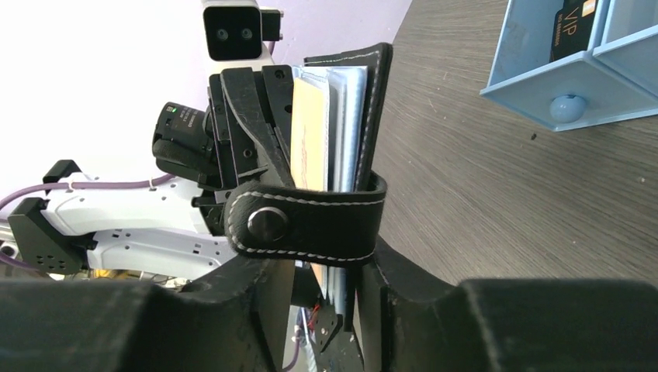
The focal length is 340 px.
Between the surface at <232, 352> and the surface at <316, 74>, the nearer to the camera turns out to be the surface at <232, 352>.
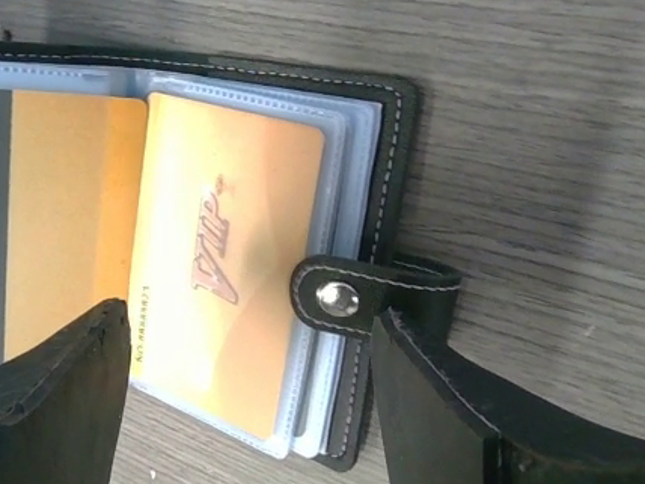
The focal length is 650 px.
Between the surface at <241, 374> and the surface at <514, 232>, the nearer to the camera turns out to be the surface at <514, 232>.
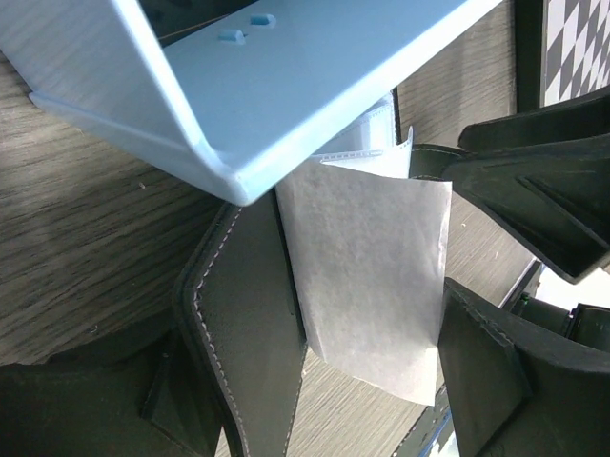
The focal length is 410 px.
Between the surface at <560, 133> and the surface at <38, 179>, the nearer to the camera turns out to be the surface at <38, 179>.
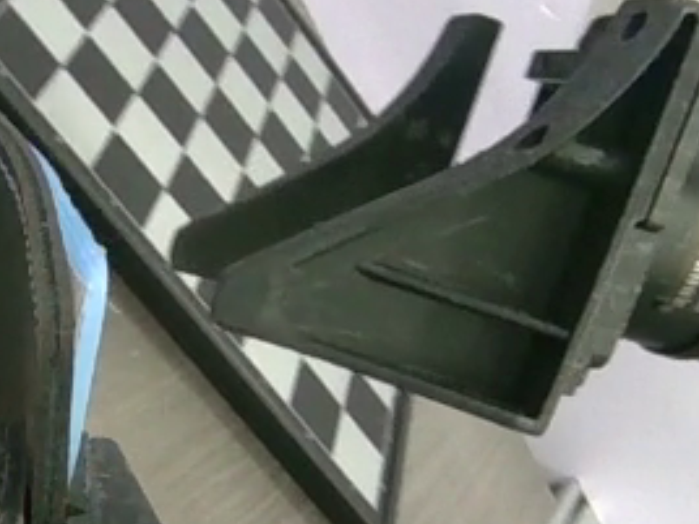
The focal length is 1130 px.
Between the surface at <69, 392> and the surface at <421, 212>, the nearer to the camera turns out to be the surface at <69, 392>.
